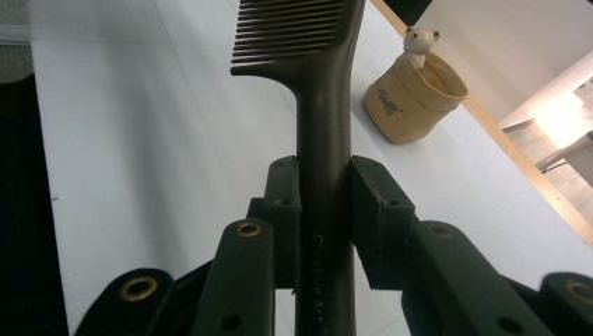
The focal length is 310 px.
1. Looking at this image, is the tan cup placed to the right or the left of the black comb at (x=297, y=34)?
a) right b) left
a
2. Looking at the gripper camera image, is the tan cup wider than 4 cm?
a) Yes b) No
a
